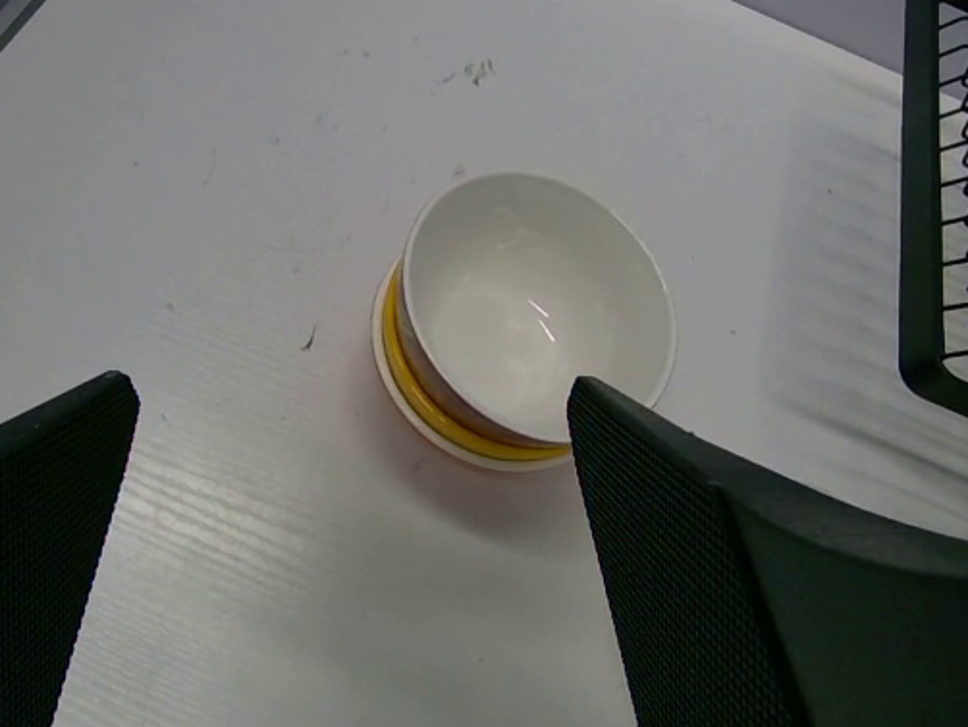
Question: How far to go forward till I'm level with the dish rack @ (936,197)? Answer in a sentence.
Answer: Moving straight along its axis, the tool tip reaches the level of the dish rack after 15.9 centimeters.

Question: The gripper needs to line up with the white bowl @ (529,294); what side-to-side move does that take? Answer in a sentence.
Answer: Compared with the fingertips, the white bowl @ (529,294) sits off to the side by 7.2 centimeters right.

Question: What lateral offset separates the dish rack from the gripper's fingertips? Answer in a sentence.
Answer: The horizontal offset in the image from the tool tip to the dish rack is 24.2 centimeters right.

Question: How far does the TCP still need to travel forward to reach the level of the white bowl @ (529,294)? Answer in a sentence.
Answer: In the gripper's forward direction, the gap from the tips to the white bowl @ (529,294) measures 13.9 centimeters.

